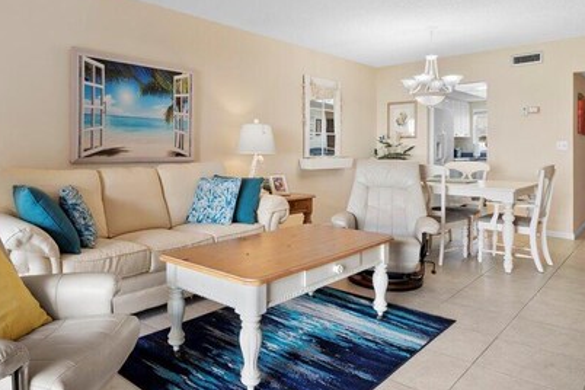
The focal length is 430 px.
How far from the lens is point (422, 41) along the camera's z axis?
18.0 feet

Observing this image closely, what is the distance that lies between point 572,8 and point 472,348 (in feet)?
11.7

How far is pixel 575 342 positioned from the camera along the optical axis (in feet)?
9.15

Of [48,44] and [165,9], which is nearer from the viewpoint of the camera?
[48,44]

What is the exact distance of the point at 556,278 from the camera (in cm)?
410

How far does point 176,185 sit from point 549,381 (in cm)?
274

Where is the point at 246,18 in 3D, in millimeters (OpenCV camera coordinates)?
(-480, -1831, 4313)

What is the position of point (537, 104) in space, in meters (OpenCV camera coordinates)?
(3.09, -1.19, 5.88)

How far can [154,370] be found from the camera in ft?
7.34

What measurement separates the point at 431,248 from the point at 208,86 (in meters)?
2.91

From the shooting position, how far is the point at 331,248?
2.67 metres

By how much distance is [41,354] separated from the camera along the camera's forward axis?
4.71 feet

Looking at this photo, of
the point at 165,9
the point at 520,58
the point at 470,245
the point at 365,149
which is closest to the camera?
the point at 165,9

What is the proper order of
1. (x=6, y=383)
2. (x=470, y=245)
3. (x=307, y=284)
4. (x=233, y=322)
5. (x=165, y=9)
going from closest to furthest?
(x=6, y=383) → (x=307, y=284) → (x=233, y=322) → (x=165, y=9) → (x=470, y=245)

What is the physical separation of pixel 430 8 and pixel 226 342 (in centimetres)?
353

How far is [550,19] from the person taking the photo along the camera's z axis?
15.6ft

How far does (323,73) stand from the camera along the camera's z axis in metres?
6.03

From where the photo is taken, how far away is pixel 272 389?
84.1 inches

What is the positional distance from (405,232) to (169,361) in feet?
7.24

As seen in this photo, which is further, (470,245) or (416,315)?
(470,245)

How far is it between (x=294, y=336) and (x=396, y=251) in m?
1.17

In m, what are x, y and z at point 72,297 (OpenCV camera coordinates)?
(-0.93, 0.43, 1.77)
